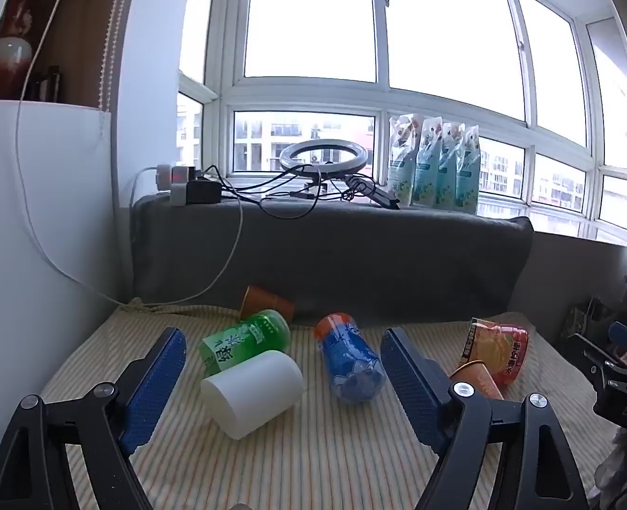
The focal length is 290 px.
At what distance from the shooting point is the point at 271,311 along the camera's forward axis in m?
0.394

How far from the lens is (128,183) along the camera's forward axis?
0.499 meters

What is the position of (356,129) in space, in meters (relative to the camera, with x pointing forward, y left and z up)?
(1.200, -0.200, 0.558)

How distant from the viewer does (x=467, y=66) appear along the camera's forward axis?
108.0 cm

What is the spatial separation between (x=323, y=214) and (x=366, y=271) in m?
0.126

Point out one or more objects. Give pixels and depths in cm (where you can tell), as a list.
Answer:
- window (313, 10)
- grey cushion (336, 250): 49.3 cm

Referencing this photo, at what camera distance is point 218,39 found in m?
0.956

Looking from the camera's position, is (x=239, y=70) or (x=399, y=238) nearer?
(x=399, y=238)

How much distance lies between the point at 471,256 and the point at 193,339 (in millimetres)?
525

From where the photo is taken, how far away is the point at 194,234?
0.480 metres

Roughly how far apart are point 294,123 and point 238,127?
0.251 m

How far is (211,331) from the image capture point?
17.11 inches

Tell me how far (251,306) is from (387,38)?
1.298 metres

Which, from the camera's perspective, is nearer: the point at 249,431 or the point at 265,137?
the point at 249,431

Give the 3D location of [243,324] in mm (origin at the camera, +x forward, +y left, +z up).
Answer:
(367, 91, -92)

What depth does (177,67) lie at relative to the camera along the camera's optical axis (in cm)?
62.6

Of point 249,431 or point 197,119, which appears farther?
point 197,119

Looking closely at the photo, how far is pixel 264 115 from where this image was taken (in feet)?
3.831
